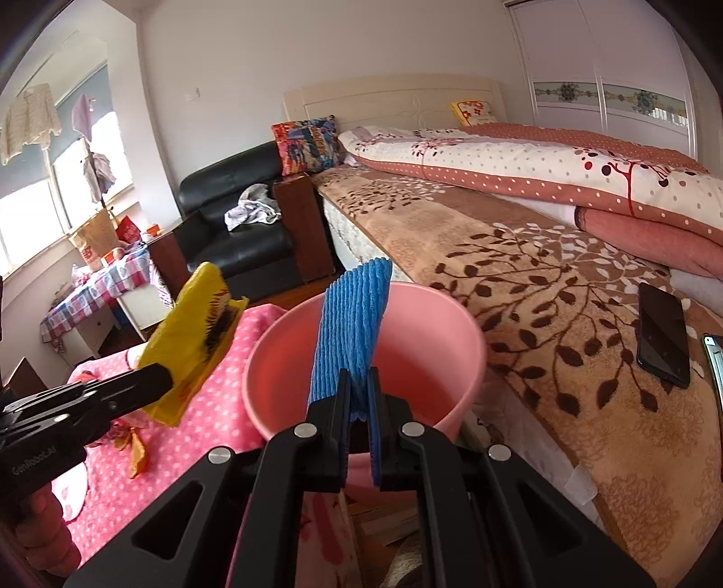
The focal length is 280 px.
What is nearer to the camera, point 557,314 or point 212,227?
point 557,314

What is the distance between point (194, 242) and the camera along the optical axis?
1.288m

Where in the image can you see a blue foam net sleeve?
[353,326]

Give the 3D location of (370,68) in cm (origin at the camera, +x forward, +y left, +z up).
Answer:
(141.1, -7.6, 166.0)

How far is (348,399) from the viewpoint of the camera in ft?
0.314

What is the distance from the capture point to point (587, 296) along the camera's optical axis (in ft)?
0.767

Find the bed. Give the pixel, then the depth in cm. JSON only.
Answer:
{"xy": [520, 272], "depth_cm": 30.4}

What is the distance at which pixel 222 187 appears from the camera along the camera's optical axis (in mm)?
1474

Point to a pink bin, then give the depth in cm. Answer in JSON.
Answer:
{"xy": [434, 326], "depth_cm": 30.5}

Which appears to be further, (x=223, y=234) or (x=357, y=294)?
(x=223, y=234)

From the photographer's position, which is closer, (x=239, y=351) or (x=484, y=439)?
(x=239, y=351)

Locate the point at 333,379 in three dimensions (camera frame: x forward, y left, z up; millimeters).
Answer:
(126, 12, -33)

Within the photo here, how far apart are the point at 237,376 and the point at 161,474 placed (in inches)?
5.78

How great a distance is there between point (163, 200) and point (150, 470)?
1.933m

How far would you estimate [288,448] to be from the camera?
6.9 cm

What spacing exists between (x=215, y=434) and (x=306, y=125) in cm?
171.2

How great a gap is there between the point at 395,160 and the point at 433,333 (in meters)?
0.806

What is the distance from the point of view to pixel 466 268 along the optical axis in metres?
0.352

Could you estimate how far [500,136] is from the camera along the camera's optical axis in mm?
1178

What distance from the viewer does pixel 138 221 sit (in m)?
1.548
